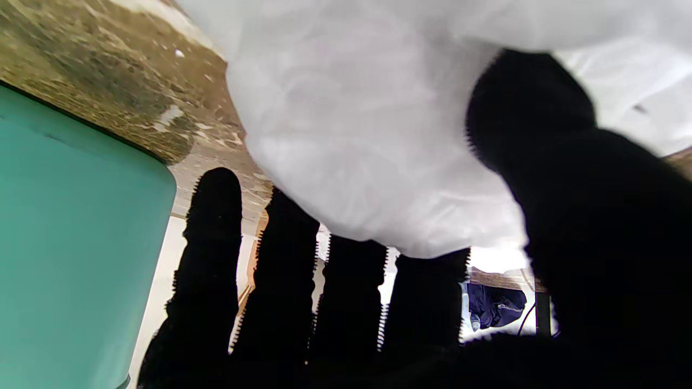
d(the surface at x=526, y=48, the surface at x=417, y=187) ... 4.5 cm.
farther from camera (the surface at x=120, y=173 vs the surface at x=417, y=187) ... The surface at x=120, y=173.
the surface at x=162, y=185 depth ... 20.1 cm.
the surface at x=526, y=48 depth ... 7.2 cm.
